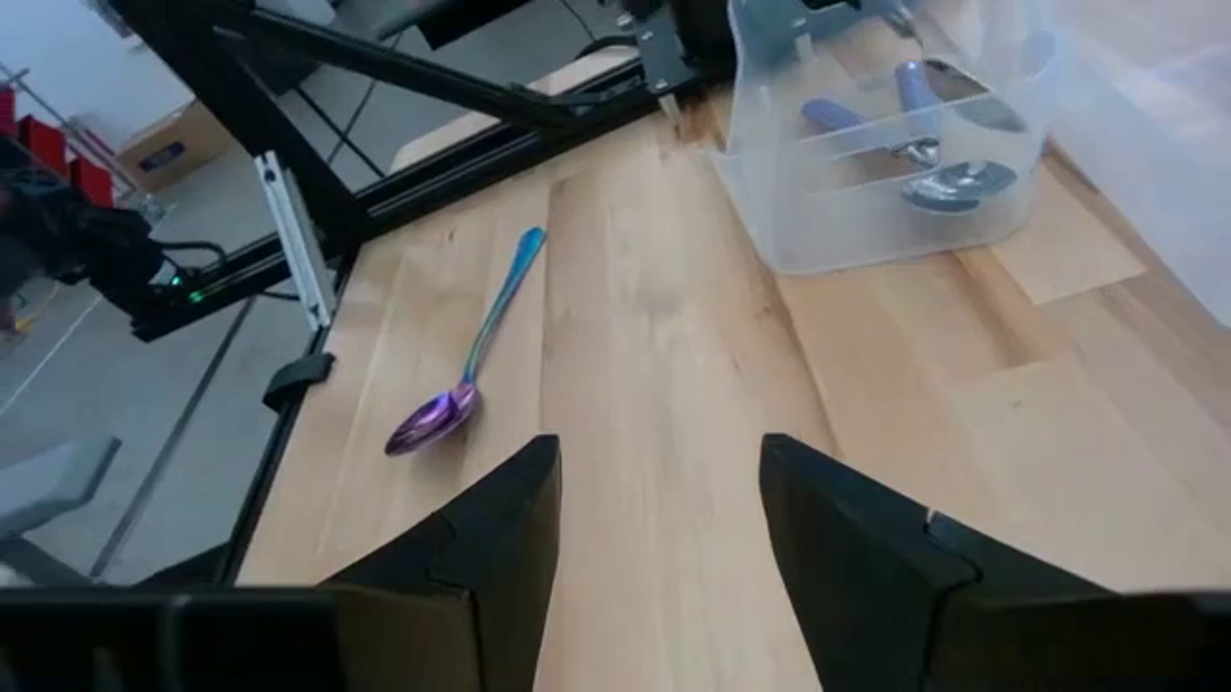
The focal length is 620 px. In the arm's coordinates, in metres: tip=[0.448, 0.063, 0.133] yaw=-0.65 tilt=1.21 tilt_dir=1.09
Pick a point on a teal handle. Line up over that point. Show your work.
Teal handle: pixel (472, 356)
Spot straight below the gripper: below the image
Error right in the image ~ -0.164 m
Error up in the image ~ 0.214 m
Image right, in the arm's axes = (cos(yaw), sin(yaw)) = (cos(-0.65), sin(-0.65)) = (0.796, -0.605)
Image up, in the arm's axes = (-sin(yaw), cos(yaw)) = (0.605, 0.796)
Move = error right * image right + error up * image up = -0.164 * (0.796, -0.605) + 0.214 * (0.605, 0.796) = (-0.001, 0.270) m
New position = tip + move = (0.448, 0.063) + (-0.001, 0.270) = (0.447, 0.333) m
Length of the move = sqrt((-0.001)**2 + 0.270**2) = 0.270 m
Lined up already (within 0.02 m)? 0.270 >= 0.02, so no
